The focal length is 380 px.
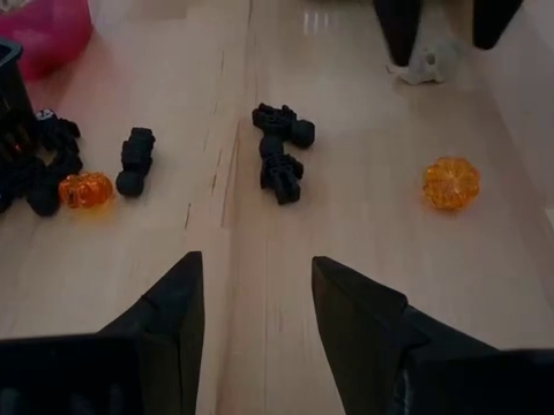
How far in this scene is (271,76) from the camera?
22.5 centimetres

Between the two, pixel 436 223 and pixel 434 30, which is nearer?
pixel 436 223

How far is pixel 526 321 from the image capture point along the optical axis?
0.475ft

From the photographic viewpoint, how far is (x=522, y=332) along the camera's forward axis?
0.14 metres

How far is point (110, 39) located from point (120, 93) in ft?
0.20

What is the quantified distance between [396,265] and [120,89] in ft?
0.61

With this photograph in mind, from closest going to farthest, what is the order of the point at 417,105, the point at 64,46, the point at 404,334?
the point at 404,334 → the point at 417,105 → the point at 64,46

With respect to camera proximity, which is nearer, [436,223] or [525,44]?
[436,223]

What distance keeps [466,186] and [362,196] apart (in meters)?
0.04

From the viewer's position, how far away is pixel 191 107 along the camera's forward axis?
0.21 metres

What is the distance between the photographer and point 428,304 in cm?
14.8

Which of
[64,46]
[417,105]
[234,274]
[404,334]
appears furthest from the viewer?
[64,46]

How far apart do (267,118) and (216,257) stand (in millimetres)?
78

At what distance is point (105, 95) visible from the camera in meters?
0.22

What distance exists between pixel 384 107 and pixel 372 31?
73 mm

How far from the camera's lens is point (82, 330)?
0.14 m

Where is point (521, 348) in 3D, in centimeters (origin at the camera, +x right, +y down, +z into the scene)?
(8.6, 5.0, 13.9)

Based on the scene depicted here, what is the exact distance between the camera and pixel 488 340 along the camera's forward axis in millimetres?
140

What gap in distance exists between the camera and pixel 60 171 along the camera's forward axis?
0.575 ft

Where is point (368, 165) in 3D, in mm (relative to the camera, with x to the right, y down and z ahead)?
(44, -20, 187)

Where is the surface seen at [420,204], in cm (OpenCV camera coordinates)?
(6.4, -0.1, 17.3)

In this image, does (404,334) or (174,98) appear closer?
(404,334)

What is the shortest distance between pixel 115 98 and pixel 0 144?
70mm
